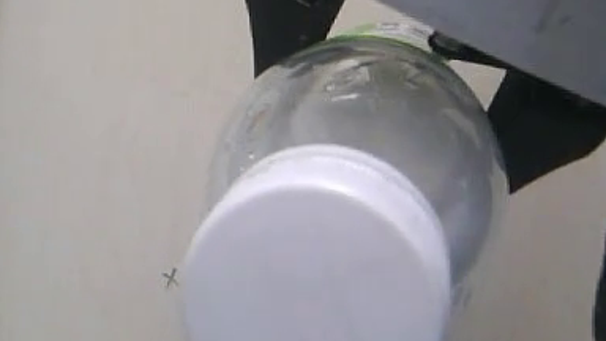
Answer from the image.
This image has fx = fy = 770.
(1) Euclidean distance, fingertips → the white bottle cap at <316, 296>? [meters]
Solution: Something like 0.015 meters.
